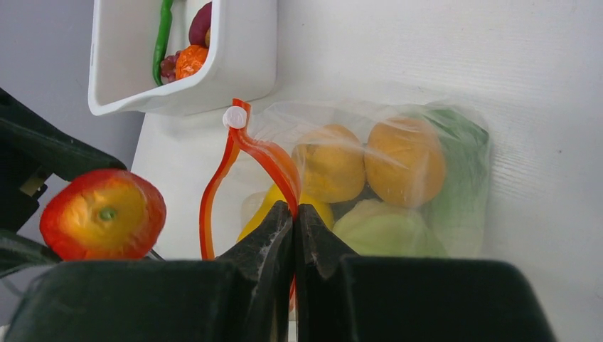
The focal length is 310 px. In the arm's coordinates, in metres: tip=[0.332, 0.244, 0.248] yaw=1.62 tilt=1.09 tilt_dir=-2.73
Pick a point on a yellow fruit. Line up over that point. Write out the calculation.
Yellow fruit: at (398, 184)
Spot straight below the gripper: (369, 206)
Error right in the picture ≈ 0.014 m
Error up in the picture ≈ 0.017 m
Picture right, in the arm's axes = (cos(yaw), sin(yaw)) = (cos(1.62), sin(1.62)) = (-0.049, 0.999)
Picture up, in the arm's axes = (-sin(yaw), cos(yaw)) = (-0.999, -0.049)
Move = error right * picture right + error up * picture up = 0.014 * (-0.049, 0.999) + 0.017 * (-0.999, -0.049) = (-0.018, 0.013) m
Goal = tip + move = (0.332, 0.244) + (-0.018, 0.013) = (0.314, 0.257) m
Length of the move = sqrt((-0.018)^2 + 0.013^2) = 0.022 m
Lined up to begin with (within 0.02 m)? 0.022 >= 0.02, so no
